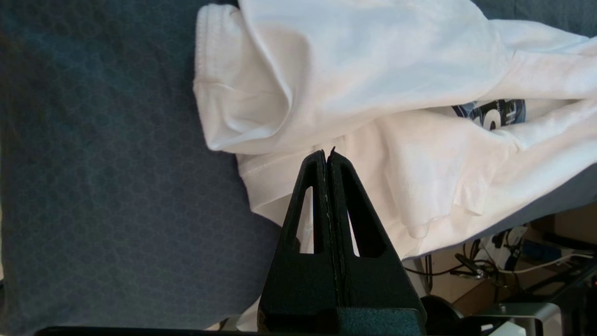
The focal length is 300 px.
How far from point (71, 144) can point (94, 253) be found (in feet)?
0.197

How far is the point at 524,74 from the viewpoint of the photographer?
9.27 inches

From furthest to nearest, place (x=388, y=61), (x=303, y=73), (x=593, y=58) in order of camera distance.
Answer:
(x=593, y=58) > (x=388, y=61) > (x=303, y=73)

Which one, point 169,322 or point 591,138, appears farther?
point 591,138

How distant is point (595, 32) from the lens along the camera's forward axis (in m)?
0.358

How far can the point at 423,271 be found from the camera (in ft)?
2.515

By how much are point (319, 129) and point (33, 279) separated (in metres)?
0.173

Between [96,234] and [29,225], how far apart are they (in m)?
0.032

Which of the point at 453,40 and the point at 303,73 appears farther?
the point at 453,40

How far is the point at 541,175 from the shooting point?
1.012 feet

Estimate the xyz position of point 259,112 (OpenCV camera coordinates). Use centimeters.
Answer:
(-1.8, -2.8, 14.2)

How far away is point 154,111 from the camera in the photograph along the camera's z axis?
15.5cm

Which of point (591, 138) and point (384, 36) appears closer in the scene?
point (384, 36)

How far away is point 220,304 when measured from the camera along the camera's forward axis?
20.7cm

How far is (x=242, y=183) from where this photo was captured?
0.183 m

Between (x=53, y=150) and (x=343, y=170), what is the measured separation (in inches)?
5.64

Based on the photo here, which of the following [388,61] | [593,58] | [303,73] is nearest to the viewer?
[303,73]

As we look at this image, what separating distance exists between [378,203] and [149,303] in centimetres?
15.8

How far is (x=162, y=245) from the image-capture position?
174 mm

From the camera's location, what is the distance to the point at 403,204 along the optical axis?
0.198 metres

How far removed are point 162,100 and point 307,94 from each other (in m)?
0.077

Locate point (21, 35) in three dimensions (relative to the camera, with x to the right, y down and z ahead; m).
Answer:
(-0.130, -0.065, 0.141)

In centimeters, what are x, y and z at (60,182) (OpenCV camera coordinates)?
(-12.0, 0.5, 15.2)
